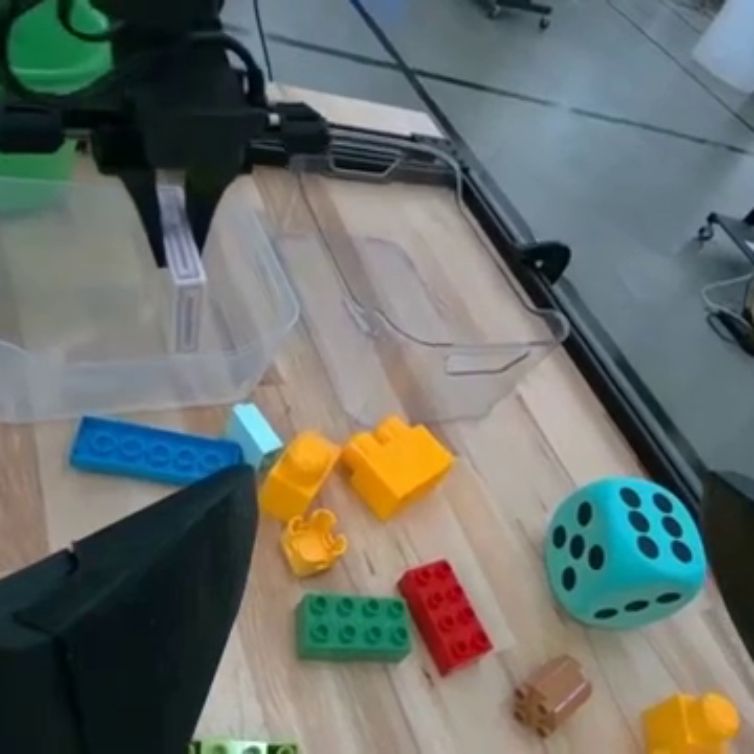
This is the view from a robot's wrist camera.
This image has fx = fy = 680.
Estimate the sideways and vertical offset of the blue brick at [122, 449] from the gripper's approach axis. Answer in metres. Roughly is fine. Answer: The alignment correction needed for the blue brick at [122, 449] in the end effector's frame is 0.19 metres left and 0.13 metres down.
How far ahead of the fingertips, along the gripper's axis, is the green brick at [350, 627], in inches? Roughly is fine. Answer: 9 inches ahead.
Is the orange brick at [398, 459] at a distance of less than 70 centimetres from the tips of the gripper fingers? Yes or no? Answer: Yes
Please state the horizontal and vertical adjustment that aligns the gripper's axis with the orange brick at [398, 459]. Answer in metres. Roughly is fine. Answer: It's 0.02 metres left and 0.16 metres down in the gripper's frame.
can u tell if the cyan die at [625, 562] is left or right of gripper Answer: From what I can see, right.
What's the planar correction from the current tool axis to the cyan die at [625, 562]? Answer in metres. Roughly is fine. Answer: The sideways and vertical offset from the gripper's axis to the cyan die at [625, 562] is 0.12 metres right and 0.21 metres down.
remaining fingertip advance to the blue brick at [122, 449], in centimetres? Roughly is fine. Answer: 28 centimetres ahead.
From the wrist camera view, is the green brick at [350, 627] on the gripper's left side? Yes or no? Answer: Yes
